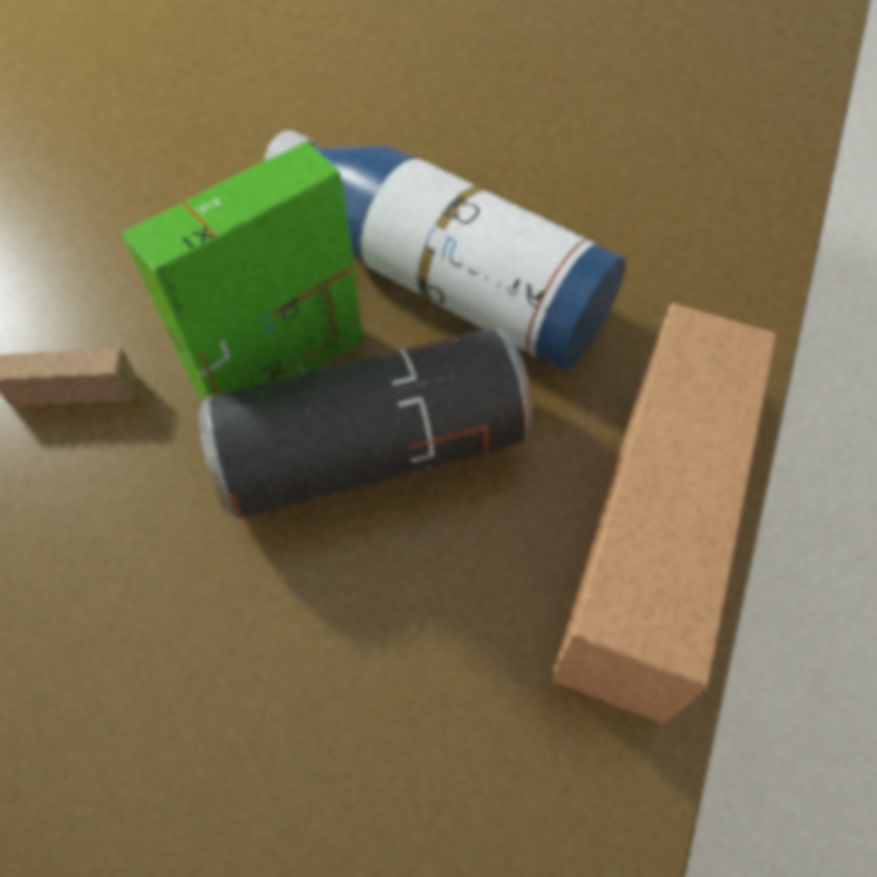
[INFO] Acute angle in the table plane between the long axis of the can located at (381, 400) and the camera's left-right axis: 17°
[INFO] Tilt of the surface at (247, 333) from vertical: 0°
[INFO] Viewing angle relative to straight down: 30°
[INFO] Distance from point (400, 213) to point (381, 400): 104 millimeters
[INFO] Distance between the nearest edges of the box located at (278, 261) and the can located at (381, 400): 4 millimeters
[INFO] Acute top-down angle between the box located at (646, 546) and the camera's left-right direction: 68°
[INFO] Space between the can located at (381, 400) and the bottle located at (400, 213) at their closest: 8 millimeters
